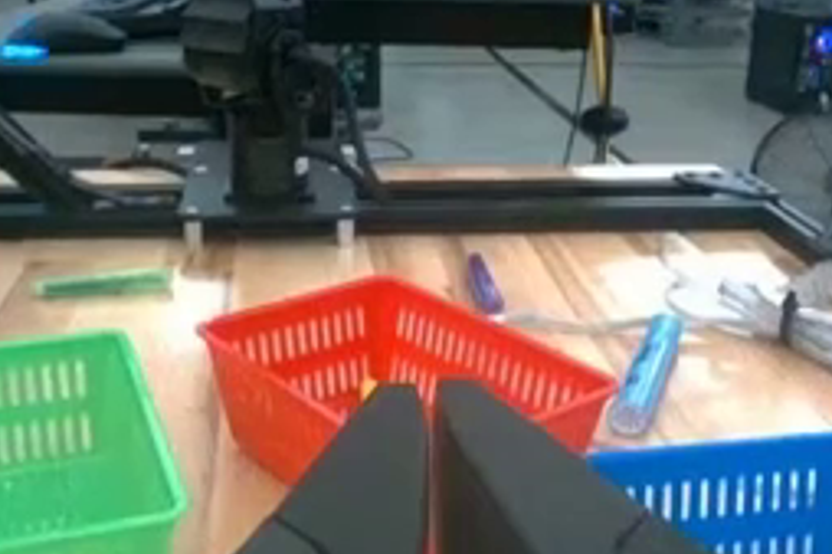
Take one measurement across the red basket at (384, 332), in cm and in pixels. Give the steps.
Actual size ≈ 14.8 cm
Edge pixels: (221, 392), (566, 354)
Size in pixels = sqrt((566 - 221)^2 + (392 - 354)^2) = 347 px
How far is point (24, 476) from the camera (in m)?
0.453
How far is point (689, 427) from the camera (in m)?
0.503
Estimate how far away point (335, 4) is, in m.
1.033
